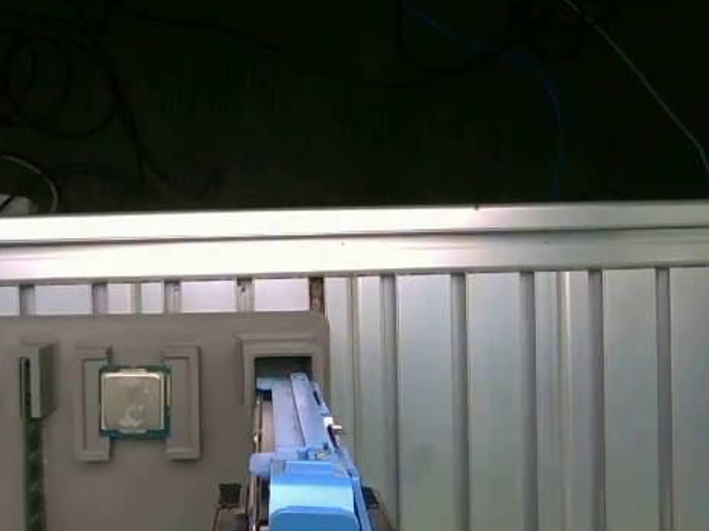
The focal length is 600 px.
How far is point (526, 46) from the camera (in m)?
1.19
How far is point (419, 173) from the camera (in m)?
1.18
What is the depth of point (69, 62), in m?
1.15
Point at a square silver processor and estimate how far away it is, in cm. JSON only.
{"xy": [135, 408], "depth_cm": 31.0}
